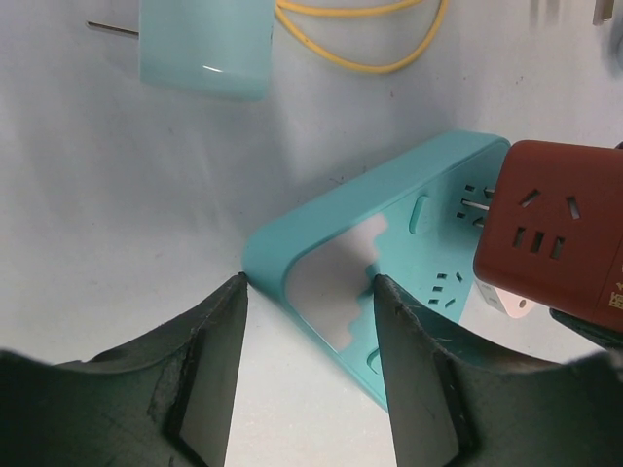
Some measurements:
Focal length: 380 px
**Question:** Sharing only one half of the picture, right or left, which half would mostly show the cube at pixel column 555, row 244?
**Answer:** right

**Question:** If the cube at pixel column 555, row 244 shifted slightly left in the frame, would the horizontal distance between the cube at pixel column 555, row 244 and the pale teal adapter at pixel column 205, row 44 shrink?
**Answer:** yes

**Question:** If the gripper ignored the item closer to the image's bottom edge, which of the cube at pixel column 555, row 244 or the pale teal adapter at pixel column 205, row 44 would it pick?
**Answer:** the pale teal adapter

